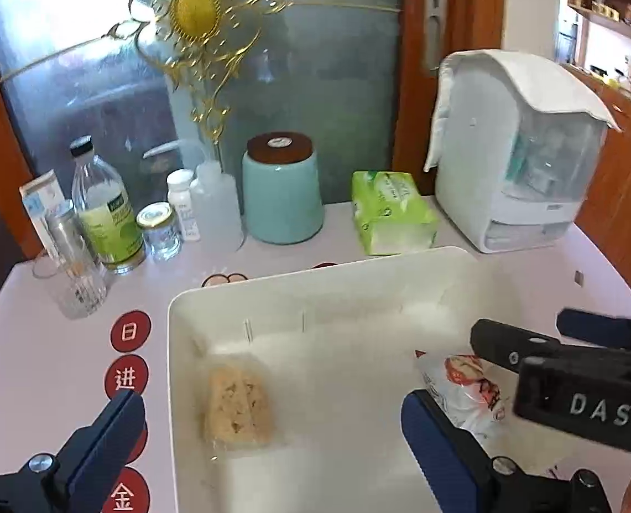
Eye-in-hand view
Estimate depth: the green tissue pack located at (x=393, y=213). 44.1 cm
how far is the teal canister located at (x=282, y=191) from the white rectangular bin located at (x=183, y=368) in real life 25.5 cm
Find the depth of the teal canister located at (x=282, y=191). 43.0 cm
dist the green tissue pack located at (x=393, y=213) to the spot at (x=138, y=506)? 44.2 cm
Estimate how far from the lens the white rectangular bin located at (x=183, y=368) is. 26.1 cm
Please tell me the depth of the spot at (x=40, y=372) as seen from the camera. 30.2 cm
Camera distance of the spot at (x=475, y=348)? 15.4 cm
What is the distance between the camera and the spot at (x=138, y=506)? 21.2 cm
